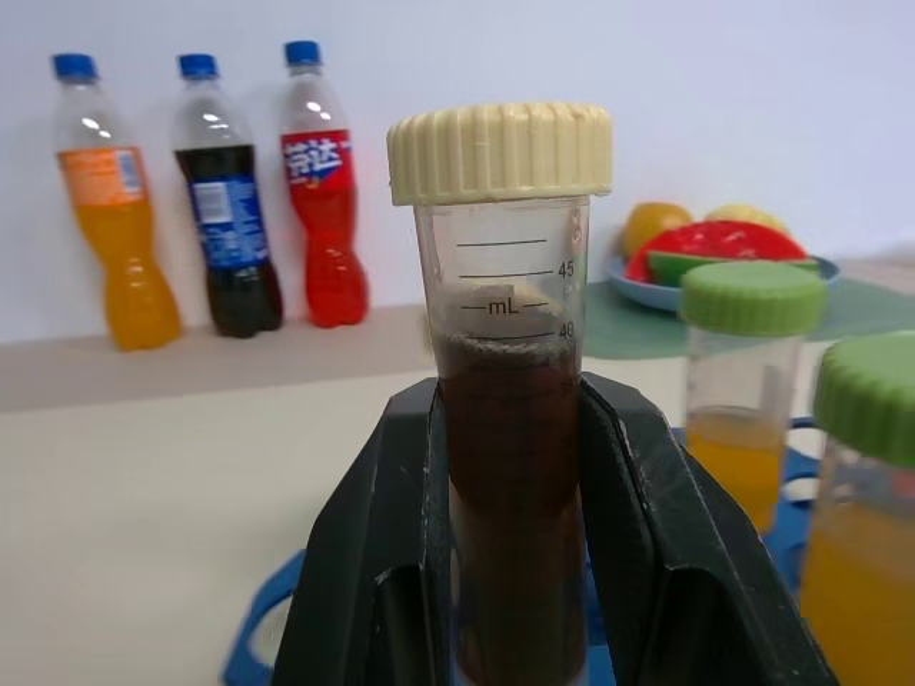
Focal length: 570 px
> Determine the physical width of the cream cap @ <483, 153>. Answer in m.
Approximately 0.012 meters.
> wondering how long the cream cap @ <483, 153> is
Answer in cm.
Probably 3.2 centimeters.
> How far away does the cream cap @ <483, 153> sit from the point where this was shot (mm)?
About 74 millimeters.
